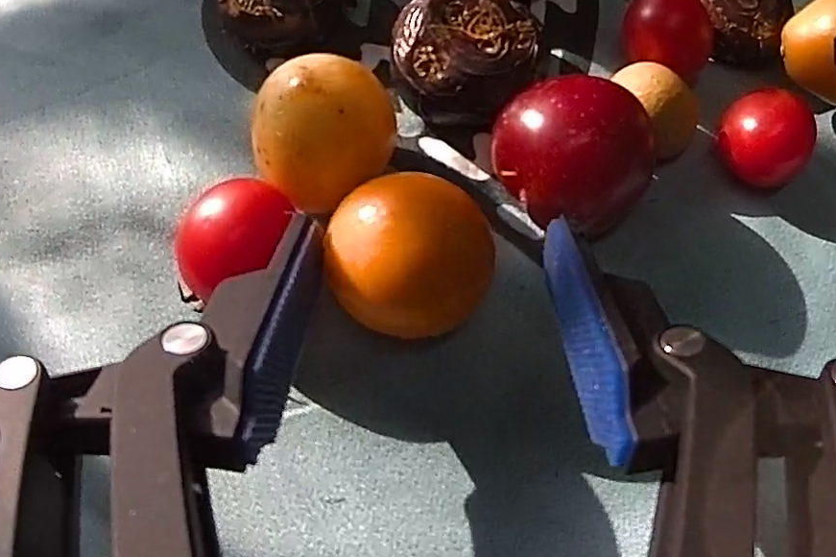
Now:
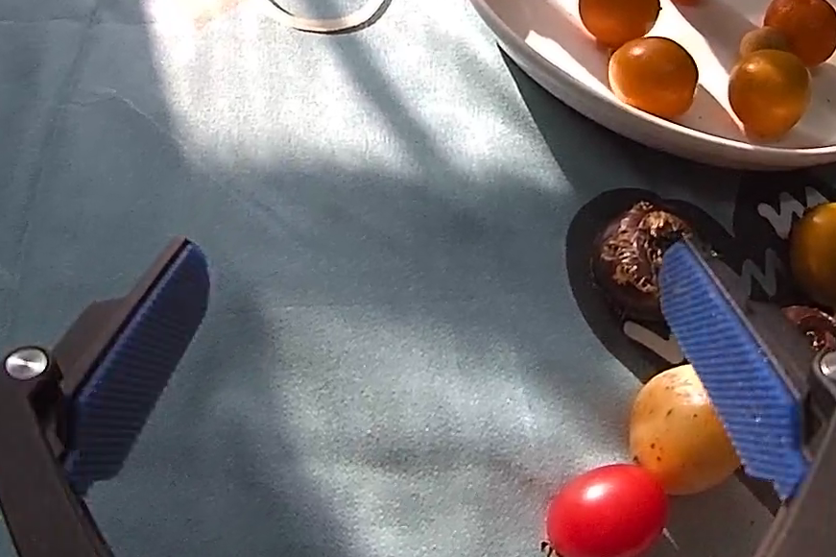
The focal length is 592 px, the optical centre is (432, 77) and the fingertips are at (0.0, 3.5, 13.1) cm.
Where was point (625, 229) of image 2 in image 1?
out of view
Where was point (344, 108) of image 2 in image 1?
out of view
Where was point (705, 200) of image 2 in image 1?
out of view
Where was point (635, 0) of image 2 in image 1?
out of view
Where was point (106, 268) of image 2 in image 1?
out of view
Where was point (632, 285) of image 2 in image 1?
[247, 13]
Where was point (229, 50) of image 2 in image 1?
out of view
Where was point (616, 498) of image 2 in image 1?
[232, 211]
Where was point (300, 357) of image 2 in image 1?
out of view
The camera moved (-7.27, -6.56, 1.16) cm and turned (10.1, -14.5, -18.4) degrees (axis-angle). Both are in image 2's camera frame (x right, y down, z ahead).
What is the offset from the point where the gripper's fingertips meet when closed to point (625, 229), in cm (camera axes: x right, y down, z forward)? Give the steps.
Same point in image 1: out of view, so can't triangulate
Depth ~ 18.9 cm
Right of the camera ~ 6.6 cm
Down from the camera ~ 5.1 cm
From the fingertips = (right, down, depth) - fingertips = (6.6, 5.1, 18.9) - (0.0, 3.5, 13.1) = (6.6, 1.6, 5.8) cm
Is that point where the fingertips would close? no
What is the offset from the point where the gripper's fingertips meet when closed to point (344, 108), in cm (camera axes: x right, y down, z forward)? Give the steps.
Same point in image 1: out of view, so can't triangulate
Depth ~ 24.3 cm
Right of the camera = (x - centre x) * depth / focal length = (344 - 432) * 24.3 / 592 = -3.6 cm
Down from the camera = (y - centre y) * depth / focal length = (108 - 77) * 24.3 / 592 = 1.3 cm
From the fingertips = (right, down, depth) - fingertips = (-3.6, 1.3, 24.3) - (0.0, 3.5, 13.1) = (-3.6, -2.2, 11.2) cm
Is that point where the fingertips would close? no
